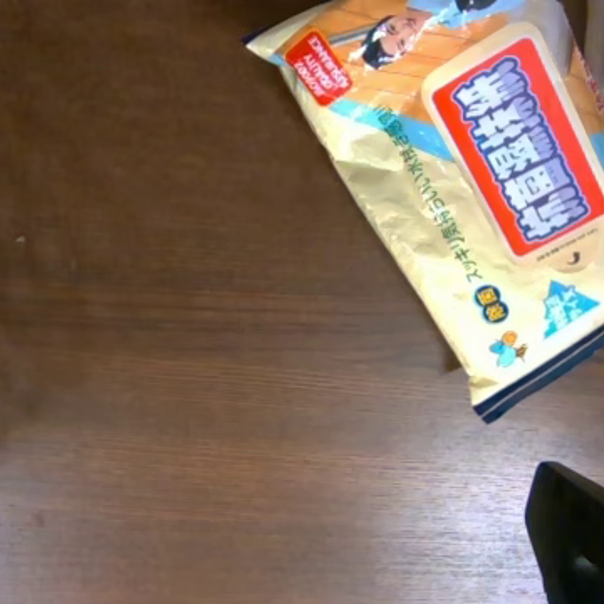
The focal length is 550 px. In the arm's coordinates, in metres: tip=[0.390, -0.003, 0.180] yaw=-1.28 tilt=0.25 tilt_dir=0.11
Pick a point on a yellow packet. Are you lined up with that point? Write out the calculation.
Yellow packet: at (443, 86)
Where the gripper would land: (246, 292)
Error right in the picture ≈ 0.083 m
Error up in the picture ≈ 0.096 m
Picture right, in the arm's axes = (cos(yaw), sin(yaw)) = (cos(-1.28), sin(-1.28)) = (0.287, -0.958)
Picture up, in the arm's axes = (-sin(yaw), cos(yaw)) = (0.958, 0.287)
Move = error right * picture right + error up * picture up = 0.083 * (0.287, -0.958) + 0.096 * (0.958, 0.287) = (0.116, -0.052) m
Target = tip + move = (0.390, -0.003) + (0.116, -0.052) = (0.506, -0.055) m
Length of the move = sqrt(0.116^2 + (-0.052)^2) = 0.127 m
Lined up (within 0.02 m)? 0.127 >= 0.02, so no
